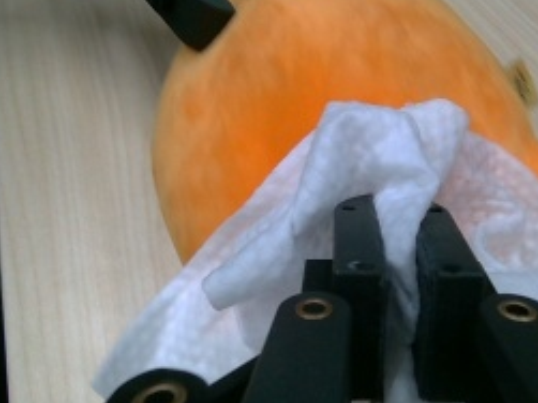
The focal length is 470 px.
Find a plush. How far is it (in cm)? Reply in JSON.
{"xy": [316, 61], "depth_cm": 13.0}
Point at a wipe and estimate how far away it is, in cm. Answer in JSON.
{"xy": [369, 176], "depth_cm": 9.6}
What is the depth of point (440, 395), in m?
0.077
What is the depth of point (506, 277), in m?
0.093
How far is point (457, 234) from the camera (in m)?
0.086
